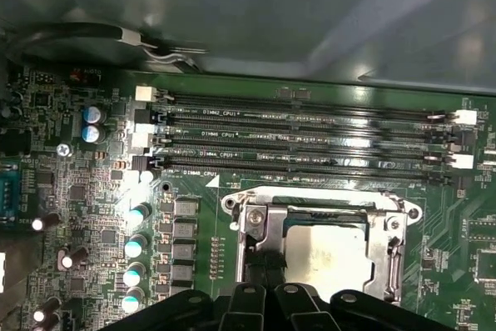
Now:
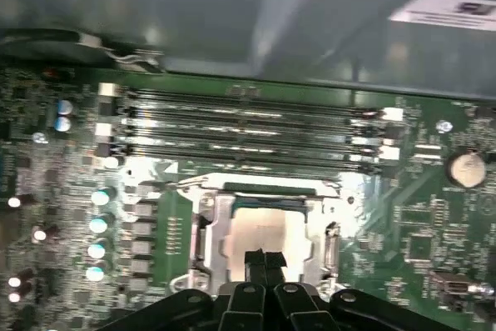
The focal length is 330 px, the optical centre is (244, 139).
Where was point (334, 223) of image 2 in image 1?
[396, 240]
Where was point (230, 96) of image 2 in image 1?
[279, 99]
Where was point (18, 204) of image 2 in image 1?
[41, 226]
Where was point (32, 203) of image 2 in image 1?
[56, 223]
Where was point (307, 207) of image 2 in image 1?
[367, 222]
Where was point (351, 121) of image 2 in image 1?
[414, 125]
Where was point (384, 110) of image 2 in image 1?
[456, 113]
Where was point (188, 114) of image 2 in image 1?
[233, 121]
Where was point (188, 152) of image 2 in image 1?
[233, 164]
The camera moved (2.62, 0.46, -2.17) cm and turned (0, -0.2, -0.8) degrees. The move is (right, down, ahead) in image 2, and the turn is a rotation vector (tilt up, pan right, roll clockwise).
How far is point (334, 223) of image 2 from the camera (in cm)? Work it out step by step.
In image 1: (396, 240)
Lens distortion: small
Without the rotation = (396, 240) rotated by (0, 0.2, 0.8) degrees = (396, 242)
Disparity in x = 396 - 334 = 62 px
Pixels from centre = 396 - 244 = 152 px
Depth = (focal length · move right - pixels from centre · move ahead) / disparity = (330 · 2.62 - 152 · (-2.17)) / 62 = (864.6 - (-329.84)) / 62 = 1194.44 / 62 = 19.3 cm
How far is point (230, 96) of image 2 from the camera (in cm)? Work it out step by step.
In image 1: (279, 99)
Lens distortion: small
Without the rotation = (279, 99) rotated by (0, 0.2, 0.8) degrees = (281, 99)
Disparity in x = 281 - 230 = 51 px
Pixels from centre = 281 - 244 = 37 px
Depth = (focal length · move right - pixels from centre · move ahead) / disparity = (330 · 2.62 - 37 · (-2.17)) / 51 = (864.6 - (-80.29)) / 51 = 944.89 / 51 = 18.5 cm
